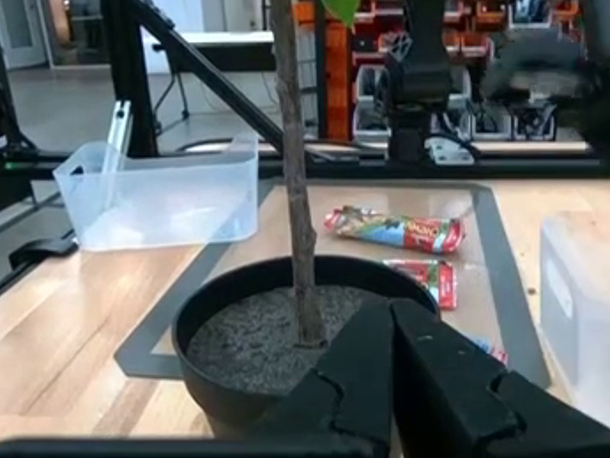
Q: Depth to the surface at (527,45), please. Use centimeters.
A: 32.0 cm from the camera.
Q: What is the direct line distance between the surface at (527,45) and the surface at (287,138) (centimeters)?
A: I'd say 17.8 cm.
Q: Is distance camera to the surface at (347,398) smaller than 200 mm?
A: Yes.
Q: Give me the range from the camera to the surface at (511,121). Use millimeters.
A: Around 2244 mm.
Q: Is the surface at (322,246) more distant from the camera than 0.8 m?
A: No.
